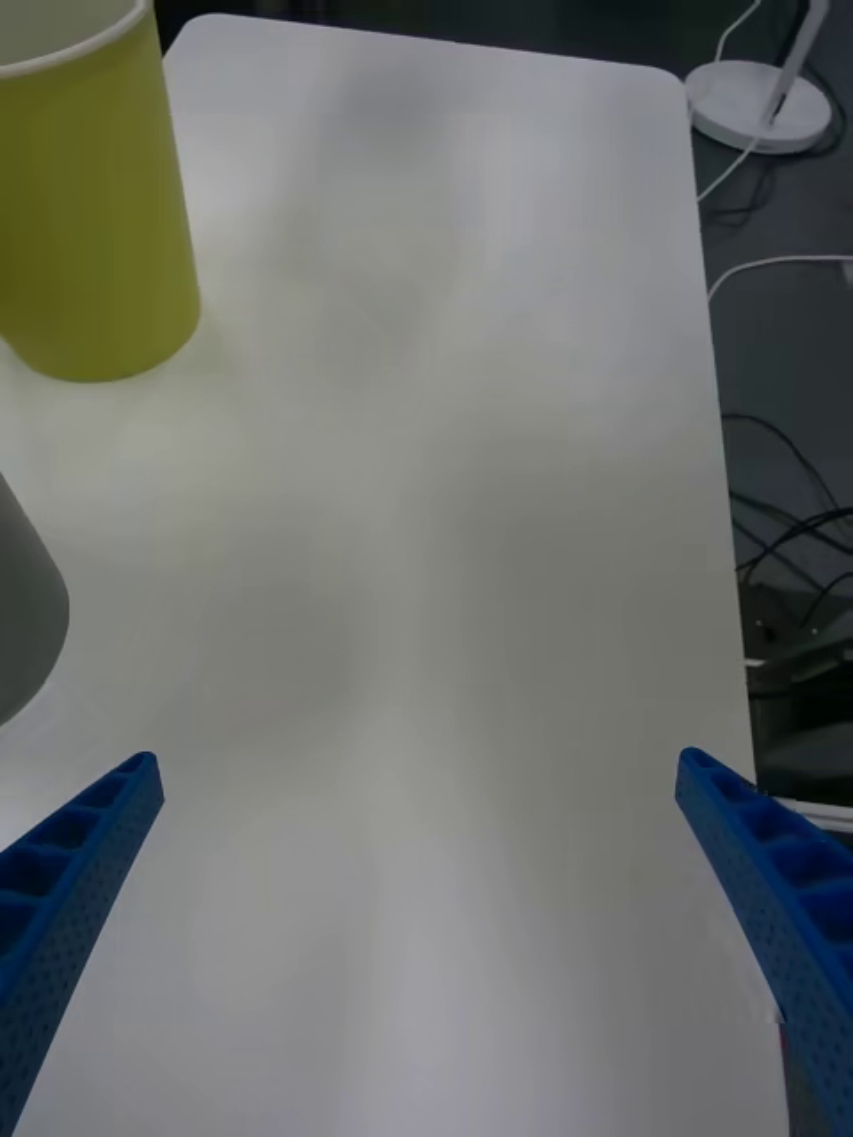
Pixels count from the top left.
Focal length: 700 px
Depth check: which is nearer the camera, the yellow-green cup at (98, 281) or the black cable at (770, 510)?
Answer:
the yellow-green cup
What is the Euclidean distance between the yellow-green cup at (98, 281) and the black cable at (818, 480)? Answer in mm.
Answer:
about 1448mm
